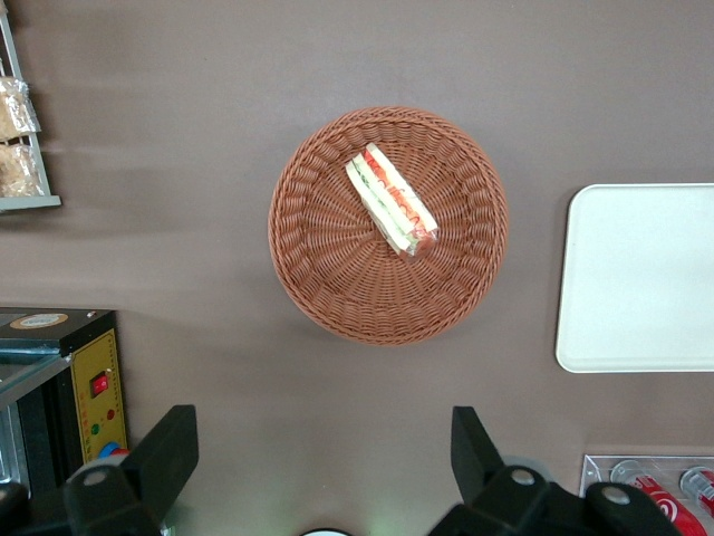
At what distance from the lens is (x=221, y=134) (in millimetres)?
558

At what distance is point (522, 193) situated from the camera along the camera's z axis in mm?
571

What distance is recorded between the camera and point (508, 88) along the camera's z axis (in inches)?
21.34

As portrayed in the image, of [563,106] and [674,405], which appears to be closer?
[563,106]

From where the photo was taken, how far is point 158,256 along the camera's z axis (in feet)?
1.948

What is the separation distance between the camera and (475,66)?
53.7 centimetres

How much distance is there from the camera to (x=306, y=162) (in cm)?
51.8

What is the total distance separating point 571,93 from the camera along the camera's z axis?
1.780 feet

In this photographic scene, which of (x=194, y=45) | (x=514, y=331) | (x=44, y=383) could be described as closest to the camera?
(x=44, y=383)

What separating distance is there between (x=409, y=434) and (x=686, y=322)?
16.75 inches

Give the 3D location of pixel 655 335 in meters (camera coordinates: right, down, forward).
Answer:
(0.420, 0.088, 0.611)

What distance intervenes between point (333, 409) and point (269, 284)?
0.209 m

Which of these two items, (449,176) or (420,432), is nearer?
(449,176)

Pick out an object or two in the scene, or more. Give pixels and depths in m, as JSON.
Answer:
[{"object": "basket", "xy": [324, 279], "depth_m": 0.584}, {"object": "tray", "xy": [642, 279], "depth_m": 0.594}, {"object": "sandwich", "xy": [389, 201], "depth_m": 0.479}]

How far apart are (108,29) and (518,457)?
2.661ft

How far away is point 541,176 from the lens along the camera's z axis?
566mm

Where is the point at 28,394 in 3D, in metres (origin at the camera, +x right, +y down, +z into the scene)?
(-0.389, 0.142, 0.504)

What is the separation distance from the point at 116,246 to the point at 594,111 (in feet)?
2.152
